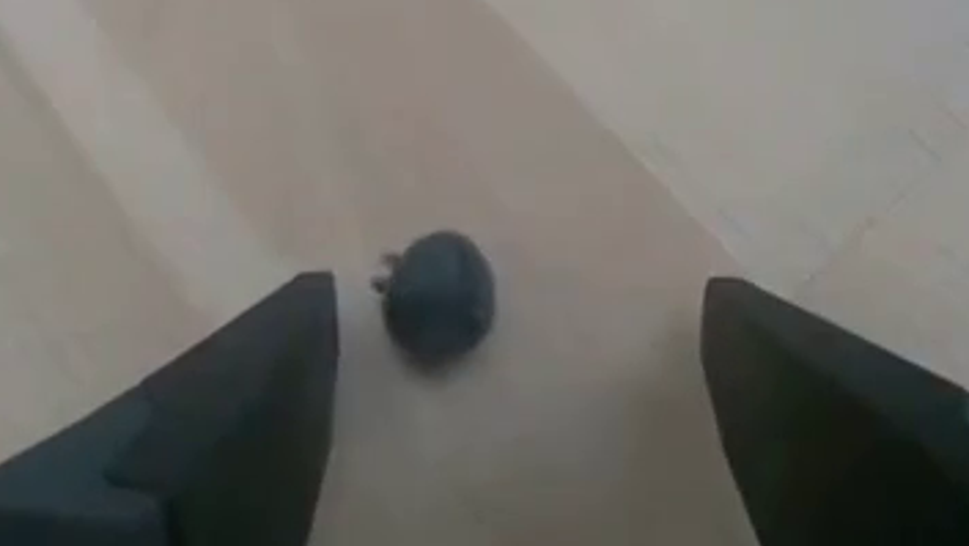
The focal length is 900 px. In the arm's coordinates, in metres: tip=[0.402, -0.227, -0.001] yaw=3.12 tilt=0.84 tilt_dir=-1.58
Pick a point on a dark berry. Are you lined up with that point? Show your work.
Dark berry: at (440, 294)
Where the gripper would land, going straight down: (527, 349)
Error right in the picture ≈ -0.011 m
Error up in the picture ≈ 0.006 m
Picture right, in the arm's axes = (cos(yaw), sin(yaw)) = (cos(3.12), sin(3.12)) = (-1.000, 0.022)
Picture up, in the arm's axes = (-sin(yaw), cos(yaw)) = (-0.022, -1.000)
Move = error right * picture right + error up * picture up = -0.011 * (-1.000, 0.022) + 0.006 * (-0.022, -1.000) = (0.011, -0.006) m
New position = tip + move = (0.402, -0.227) + (0.011, -0.006) = (0.413, -0.233) m
Length of the move = sqrt(0.011^2 + (-0.006)^2) = 0.013 m
Lined up (within 0.02 m)? 0.013 < 0.02, so yes
